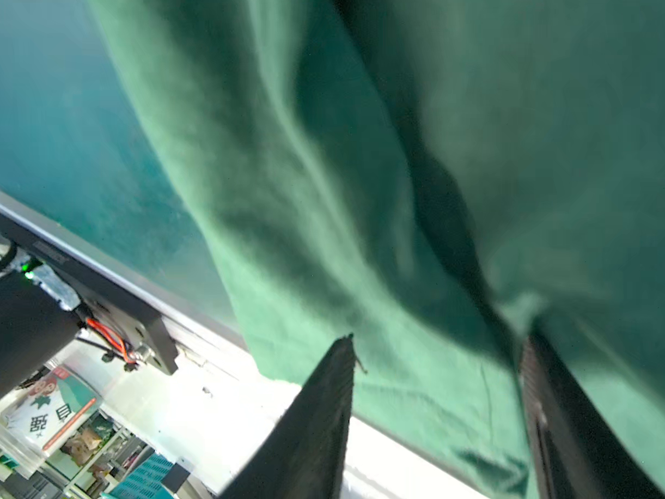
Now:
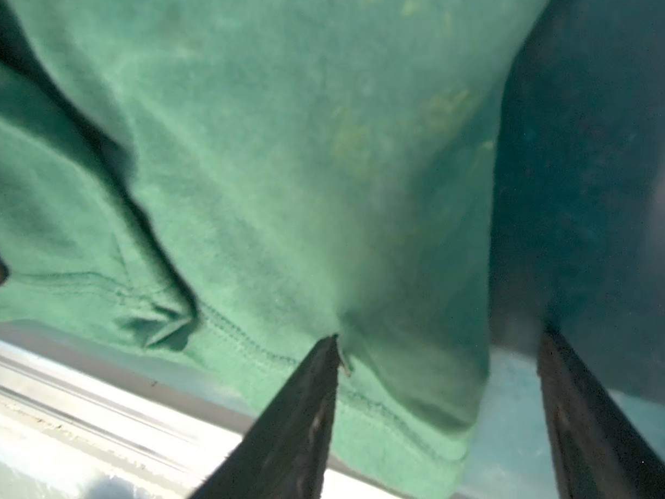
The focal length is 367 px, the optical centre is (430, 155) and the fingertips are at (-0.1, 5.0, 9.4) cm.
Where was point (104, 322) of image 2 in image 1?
[438, 444]
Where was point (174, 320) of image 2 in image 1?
[521, 472]
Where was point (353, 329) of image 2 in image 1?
out of view
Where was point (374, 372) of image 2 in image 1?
out of view
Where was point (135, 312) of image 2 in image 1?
[482, 451]
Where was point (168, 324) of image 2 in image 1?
[517, 475]
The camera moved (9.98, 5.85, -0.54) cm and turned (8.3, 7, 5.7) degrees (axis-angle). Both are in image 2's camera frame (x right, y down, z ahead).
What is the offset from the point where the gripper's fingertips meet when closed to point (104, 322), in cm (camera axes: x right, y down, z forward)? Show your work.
Match in image 1: (438, 444)
Lens distortion: small
Without the rotation = (438, 444) rotated by (-8.3, -7, -5.7) degrees = (427, 542)
Shift in x = 427 − 104 = 323 px
Pixels from centre = 427 − 430 = -3 px
Depth = (focal length × move right − pixels from centre × move ahead) ÷ shift = (367 × 9.98 − (-3) × (-0.54)) ÷ 323 = (3662.66 − 1.62) ÷ 323 = 3661.04 ÷ 323 = 11.3 cm
Right of the camera ≈ -10.1 cm
Down from the camera ≈ 4.8 cm
Offset = (right, down, depth) − fingertips = (-10.1, 4.8, 11.3) − (-0.1, 5.0, 9.4) = (-10.0, -0.2, 1.9) cm
Between the fingers? no
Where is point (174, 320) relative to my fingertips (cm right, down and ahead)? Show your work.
Match in image 1: (521, 472)
Lens distortion: small
Without the rotation = (521, 472) rotated by (-8.3, -7, -5.7) degrees = (522, 556)
Shift in x = 522 − 174 = 348 px
Pixels from centre = 522 − 430 = 92 px
Depth = (focal length × move right − pixels from centre × move ahead) ÷ shift = (367 × 9.98 − 92 × (-0.54)) ÷ 348 = (3662.66 − (-49.68)) ÷ 348 = 3712.34 ÷ 348 = 10.7 cm
Right of the camera ≈ -7.5 cm
Down from the camera ≈ 4.5 cm
Offset = (right, down, depth) − fingertips = (-7.5, 4.5, 10.7) − (-0.1, 5.0, 9.4) = (-7.4, -0.5, 1.3) cm
Between the fingers? no
